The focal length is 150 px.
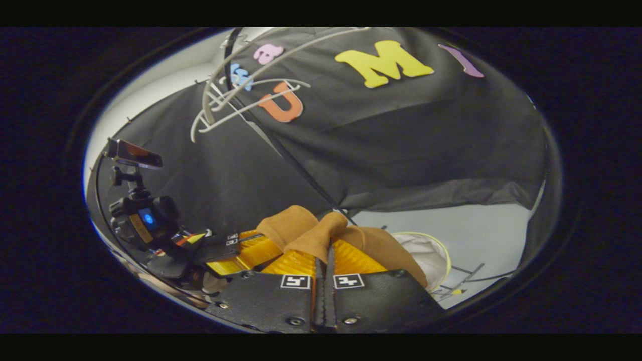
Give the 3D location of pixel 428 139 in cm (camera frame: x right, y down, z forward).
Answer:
(58.0, -32.5, 60.4)

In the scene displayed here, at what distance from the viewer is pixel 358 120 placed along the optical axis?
28.10 inches

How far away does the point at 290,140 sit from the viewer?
902mm

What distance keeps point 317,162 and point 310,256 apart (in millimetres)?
929

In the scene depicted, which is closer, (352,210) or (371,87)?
(371,87)

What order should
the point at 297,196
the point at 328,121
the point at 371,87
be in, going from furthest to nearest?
the point at 297,196 > the point at 328,121 > the point at 371,87

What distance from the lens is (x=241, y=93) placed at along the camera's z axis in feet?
2.064

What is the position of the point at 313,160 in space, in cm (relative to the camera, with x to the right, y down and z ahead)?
(-5.0, -24.2, 98.4)

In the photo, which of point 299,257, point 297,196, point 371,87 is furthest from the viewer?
point 297,196

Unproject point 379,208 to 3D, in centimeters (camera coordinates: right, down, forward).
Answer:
(42.6, 13.3, 104.3)

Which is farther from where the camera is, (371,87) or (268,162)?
(268,162)

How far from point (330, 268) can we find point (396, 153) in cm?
89.0

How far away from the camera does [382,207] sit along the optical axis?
1031mm

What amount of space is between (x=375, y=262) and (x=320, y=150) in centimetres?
89.3

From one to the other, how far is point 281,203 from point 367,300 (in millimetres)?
1167

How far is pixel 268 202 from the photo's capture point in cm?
115.9

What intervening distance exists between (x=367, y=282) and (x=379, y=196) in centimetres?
104.6

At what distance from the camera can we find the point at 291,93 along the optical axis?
66.5cm

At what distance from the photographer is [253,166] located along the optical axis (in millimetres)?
960

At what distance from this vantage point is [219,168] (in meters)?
0.941

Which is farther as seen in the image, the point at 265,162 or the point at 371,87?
the point at 265,162

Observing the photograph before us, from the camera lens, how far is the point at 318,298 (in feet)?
0.200

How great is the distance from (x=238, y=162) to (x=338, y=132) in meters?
0.714
